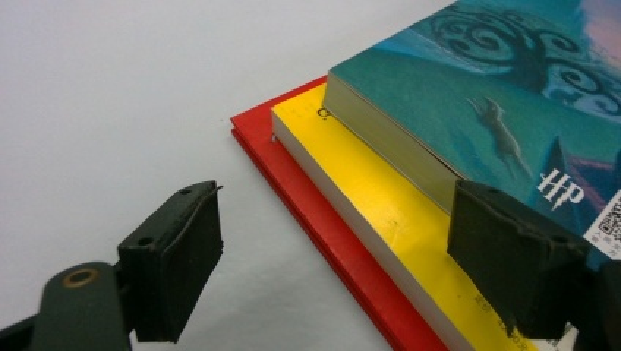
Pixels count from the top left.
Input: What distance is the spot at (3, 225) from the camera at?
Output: I'd say 138 mm.
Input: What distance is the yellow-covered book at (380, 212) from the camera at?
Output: I'd say 113 mm.
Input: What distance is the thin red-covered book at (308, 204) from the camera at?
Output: I'd say 135 mm.
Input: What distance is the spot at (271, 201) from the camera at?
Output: I'd say 148 mm.
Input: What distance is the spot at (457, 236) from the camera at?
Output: I'd say 86 mm.
